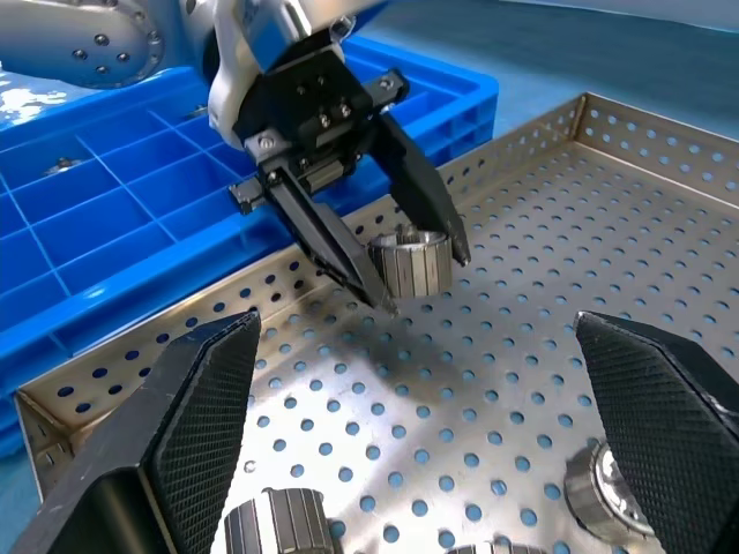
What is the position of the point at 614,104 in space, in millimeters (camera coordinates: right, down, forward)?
(186, -127, 329)

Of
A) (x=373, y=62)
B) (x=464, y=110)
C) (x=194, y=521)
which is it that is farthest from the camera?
(x=373, y=62)

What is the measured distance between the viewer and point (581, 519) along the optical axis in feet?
0.551

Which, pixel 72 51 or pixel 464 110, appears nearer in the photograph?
pixel 72 51

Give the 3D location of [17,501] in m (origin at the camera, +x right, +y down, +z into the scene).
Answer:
(-0.154, 0.100, 0.203)

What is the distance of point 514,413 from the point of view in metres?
0.207

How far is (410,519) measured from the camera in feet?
0.594

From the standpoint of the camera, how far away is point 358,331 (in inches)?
9.64

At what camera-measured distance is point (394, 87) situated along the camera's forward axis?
209 mm

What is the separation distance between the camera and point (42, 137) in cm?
36.2

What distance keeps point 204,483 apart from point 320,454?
13.9 cm

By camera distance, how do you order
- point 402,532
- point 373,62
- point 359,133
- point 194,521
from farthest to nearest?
point 373,62 > point 359,133 > point 402,532 > point 194,521

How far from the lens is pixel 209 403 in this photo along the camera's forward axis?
7.3 cm

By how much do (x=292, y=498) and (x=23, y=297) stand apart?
20.7 centimetres

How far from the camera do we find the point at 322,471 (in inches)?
7.67

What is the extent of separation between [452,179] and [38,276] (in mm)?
264

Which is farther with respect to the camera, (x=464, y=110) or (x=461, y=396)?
(x=464, y=110)

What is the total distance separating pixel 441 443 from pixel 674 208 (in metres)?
0.233

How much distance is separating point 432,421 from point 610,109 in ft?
0.905

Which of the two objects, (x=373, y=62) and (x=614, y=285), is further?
(x=373, y=62)

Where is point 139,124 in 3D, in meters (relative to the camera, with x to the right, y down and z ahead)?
(-0.203, -0.141, 0.414)

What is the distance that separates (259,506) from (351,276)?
9.6 centimetres

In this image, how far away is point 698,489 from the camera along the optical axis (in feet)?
0.213
